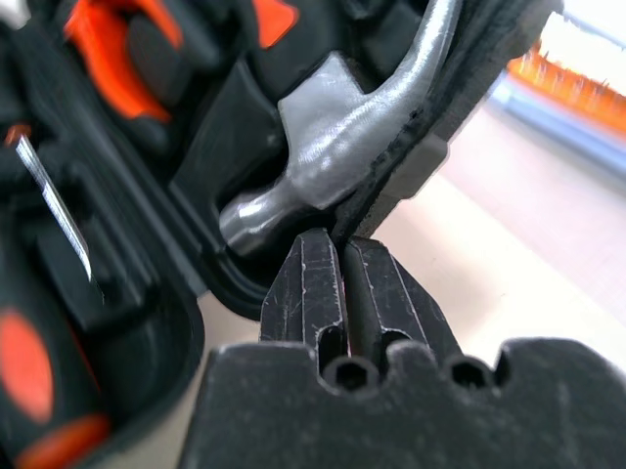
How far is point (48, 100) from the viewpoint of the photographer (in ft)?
0.56

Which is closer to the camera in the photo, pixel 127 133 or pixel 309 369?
pixel 309 369

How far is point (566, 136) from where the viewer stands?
0.947 feet

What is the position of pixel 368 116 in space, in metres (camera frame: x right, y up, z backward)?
(0.014, 0.028, -0.093)

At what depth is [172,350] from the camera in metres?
0.13

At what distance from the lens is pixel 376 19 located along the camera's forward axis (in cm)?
10.0

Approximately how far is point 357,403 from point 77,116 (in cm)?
17.5

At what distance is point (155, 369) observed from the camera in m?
0.12

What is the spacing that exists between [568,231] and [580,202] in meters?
0.04

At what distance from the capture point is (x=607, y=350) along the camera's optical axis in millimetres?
206

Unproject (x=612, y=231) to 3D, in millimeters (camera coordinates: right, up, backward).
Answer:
(228, 2, -285)

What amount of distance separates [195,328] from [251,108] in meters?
0.07

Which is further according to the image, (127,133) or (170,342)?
(127,133)

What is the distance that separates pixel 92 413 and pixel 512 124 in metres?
0.34

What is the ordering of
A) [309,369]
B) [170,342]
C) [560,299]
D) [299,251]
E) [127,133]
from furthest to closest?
1. [560,299]
2. [127,133]
3. [170,342]
4. [299,251]
5. [309,369]

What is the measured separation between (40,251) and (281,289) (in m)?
0.11

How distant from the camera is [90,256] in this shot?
137 mm

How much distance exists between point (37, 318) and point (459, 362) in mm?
119

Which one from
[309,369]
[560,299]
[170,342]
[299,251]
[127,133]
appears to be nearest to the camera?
[309,369]

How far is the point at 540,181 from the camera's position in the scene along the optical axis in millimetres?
304

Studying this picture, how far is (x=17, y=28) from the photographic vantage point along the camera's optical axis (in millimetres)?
192

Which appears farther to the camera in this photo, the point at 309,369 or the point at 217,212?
the point at 217,212

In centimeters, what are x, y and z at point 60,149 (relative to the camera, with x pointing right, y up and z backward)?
(-10.4, 3.6, -15.9)
